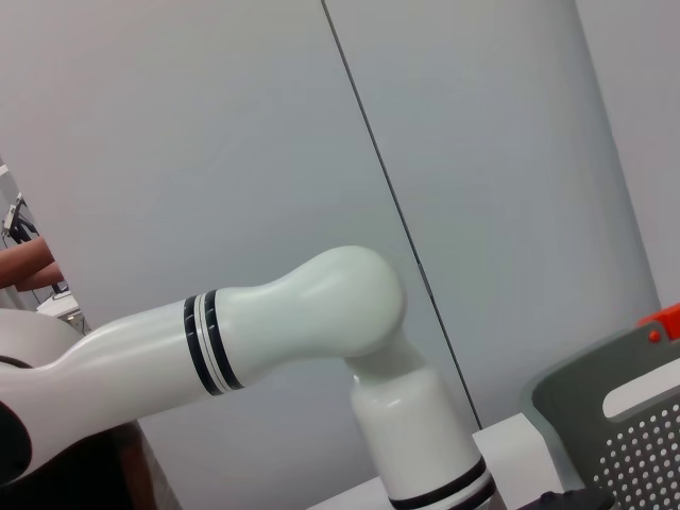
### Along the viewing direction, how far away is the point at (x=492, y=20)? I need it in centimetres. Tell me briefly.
From the viewpoint of this photo, the point at (x=492, y=20) is 72.8 cm away.

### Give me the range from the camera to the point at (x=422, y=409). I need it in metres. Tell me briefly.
The range from the camera to the point at (x=422, y=409) is 0.435 m.

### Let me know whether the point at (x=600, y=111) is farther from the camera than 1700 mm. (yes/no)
no

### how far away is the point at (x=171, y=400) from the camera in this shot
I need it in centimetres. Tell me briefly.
From where the picture was taken, the point at (x=171, y=400) is about 40.0 cm away.

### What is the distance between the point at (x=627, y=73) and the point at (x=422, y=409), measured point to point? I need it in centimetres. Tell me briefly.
The point at (x=422, y=409) lies at a distance from the point at (x=627, y=73) of about 45.8 cm.

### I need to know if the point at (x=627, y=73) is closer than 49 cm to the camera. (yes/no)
no

